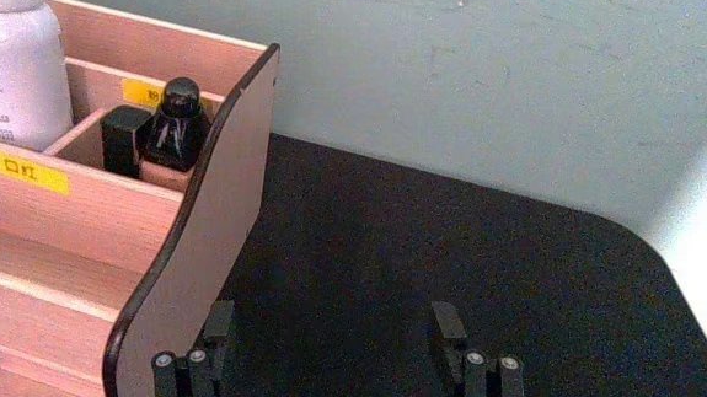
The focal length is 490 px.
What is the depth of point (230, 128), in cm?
23.9
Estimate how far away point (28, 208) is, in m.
0.247
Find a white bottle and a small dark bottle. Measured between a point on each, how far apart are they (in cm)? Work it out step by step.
White bottle: pixel (6, 27), depth ≈ 21.3 cm
Small dark bottle: pixel (181, 124), depth ≈ 22.7 cm
Gap in the image plane ≈ 8.5 cm
Depth gap = 22.7 − 21.3 = 1.4 cm
Distance = √(gap in the image plane² + depth gap²) = √(8.5² + 1.4²) = 8.6 cm
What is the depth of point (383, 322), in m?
0.312
